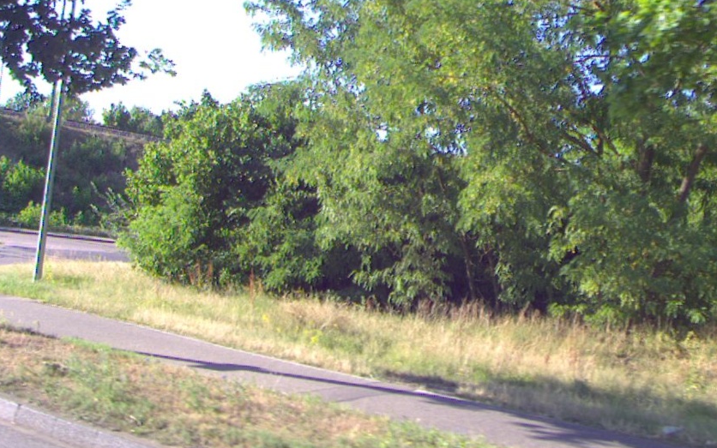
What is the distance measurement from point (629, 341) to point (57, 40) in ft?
34.7

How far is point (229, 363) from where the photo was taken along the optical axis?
1051cm

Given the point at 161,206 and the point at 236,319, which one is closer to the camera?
the point at 236,319

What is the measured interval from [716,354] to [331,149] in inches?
411

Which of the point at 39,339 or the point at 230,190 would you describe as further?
the point at 230,190

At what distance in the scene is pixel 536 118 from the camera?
567 inches

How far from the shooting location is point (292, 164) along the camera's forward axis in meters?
22.4

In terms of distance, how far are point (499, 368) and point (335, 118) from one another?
744cm

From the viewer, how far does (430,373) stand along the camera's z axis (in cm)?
1115

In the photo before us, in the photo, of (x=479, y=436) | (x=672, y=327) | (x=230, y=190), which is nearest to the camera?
(x=479, y=436)

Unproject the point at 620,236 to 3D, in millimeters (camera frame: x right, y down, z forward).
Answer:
(4523, 225, 14505)

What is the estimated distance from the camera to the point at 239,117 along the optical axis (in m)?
23.8

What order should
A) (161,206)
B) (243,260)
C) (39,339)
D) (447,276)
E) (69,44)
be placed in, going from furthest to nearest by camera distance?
(161,206) → (243,260) → (447,276) → (39,339) → (69,44)

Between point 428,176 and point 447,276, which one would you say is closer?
point 447,276

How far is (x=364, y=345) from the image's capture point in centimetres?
1336

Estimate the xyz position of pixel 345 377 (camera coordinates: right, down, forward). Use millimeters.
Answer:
(-159, 1818, 10315)

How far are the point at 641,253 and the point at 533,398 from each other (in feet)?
18.1

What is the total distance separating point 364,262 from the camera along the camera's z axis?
64.1 ft

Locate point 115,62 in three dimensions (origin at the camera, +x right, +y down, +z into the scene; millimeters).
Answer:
(-3275, -2097, 11688)

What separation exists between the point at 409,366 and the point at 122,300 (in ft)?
24.5

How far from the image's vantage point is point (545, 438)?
7.93m

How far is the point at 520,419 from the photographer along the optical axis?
8.79 meters

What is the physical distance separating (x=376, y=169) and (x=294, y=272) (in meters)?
4.20
